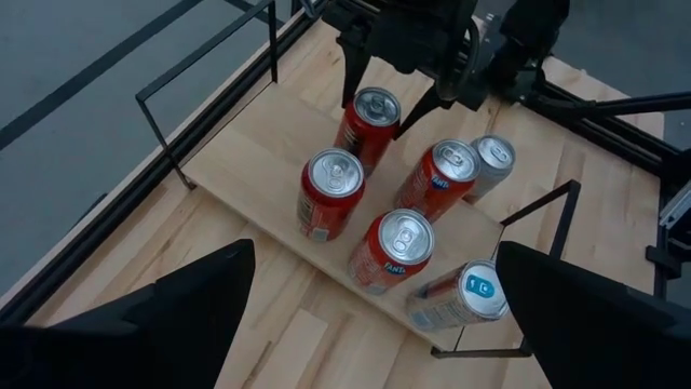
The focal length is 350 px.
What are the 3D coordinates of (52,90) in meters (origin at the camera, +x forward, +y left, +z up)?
(1.425, 1.218, 0.443)

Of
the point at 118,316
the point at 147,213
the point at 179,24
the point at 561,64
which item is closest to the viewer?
the point at 118,316

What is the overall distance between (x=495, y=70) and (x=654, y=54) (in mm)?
2384

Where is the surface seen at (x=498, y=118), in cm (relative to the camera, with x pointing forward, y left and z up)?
(65.8, -28.5, 15.0)

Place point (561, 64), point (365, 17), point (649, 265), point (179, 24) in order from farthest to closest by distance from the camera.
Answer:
point (179, 24) > point (561, 64) > point (649, 265) > point (365, 17)

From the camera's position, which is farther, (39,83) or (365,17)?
(39,83)

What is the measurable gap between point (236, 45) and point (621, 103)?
149.4 centimetres

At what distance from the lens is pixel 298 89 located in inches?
23.40

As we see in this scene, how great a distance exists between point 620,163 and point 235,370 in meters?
0.754

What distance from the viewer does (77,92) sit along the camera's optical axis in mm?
1443

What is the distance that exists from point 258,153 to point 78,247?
238mm

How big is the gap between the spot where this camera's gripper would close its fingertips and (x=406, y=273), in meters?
0.227

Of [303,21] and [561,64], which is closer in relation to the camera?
[303,21]

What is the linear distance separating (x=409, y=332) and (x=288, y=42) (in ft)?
1.712

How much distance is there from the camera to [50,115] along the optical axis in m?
1.377

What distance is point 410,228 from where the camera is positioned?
0.331 m

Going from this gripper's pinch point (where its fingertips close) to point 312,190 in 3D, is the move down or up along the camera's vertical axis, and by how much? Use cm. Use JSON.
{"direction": "up", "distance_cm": 2.6}

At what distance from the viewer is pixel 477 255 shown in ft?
1.540

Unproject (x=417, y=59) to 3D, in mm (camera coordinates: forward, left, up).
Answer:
(294, -59, 116)

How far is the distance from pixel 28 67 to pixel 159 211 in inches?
62.22

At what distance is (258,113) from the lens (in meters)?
0.505

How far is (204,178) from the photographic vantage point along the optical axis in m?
0.443

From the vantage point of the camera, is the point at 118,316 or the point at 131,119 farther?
the point at 131,119

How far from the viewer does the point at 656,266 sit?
574 mm

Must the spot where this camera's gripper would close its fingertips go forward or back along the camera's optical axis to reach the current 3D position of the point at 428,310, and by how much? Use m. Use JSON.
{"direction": "forward", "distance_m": 0.252}

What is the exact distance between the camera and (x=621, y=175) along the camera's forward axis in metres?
0.652

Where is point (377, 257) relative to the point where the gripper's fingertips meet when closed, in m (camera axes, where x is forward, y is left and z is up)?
(0.216, -0.017, -0.037)
